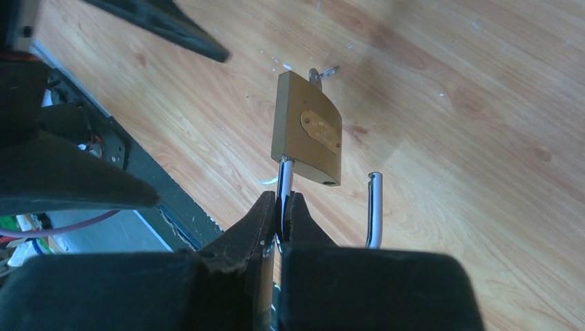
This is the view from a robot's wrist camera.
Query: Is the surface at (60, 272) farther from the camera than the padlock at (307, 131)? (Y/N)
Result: N.
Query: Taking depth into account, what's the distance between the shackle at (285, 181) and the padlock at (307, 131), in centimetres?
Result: 3.4 cm.
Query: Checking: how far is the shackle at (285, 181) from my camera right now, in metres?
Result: 0.145 m.
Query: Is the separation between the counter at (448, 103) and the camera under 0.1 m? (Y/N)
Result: N.
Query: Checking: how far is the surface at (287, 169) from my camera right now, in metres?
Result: 0.149 m.
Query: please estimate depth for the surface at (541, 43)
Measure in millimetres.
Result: 151 mm.
